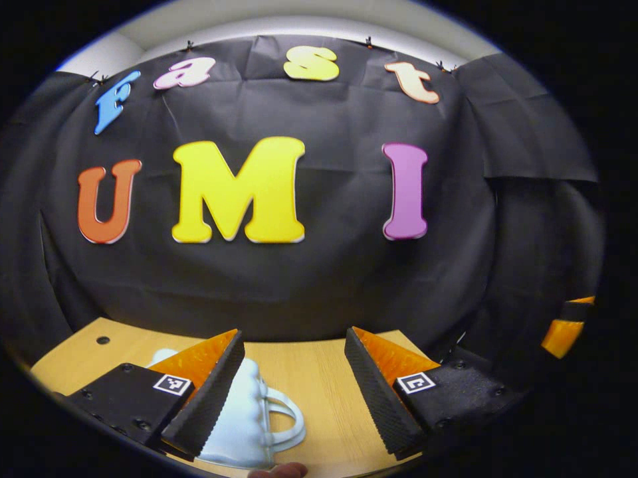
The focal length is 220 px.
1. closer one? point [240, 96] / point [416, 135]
point [240, 96]
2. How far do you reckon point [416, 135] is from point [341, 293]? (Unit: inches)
~23.0 inches
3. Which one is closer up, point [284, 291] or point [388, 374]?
point [388, 374]
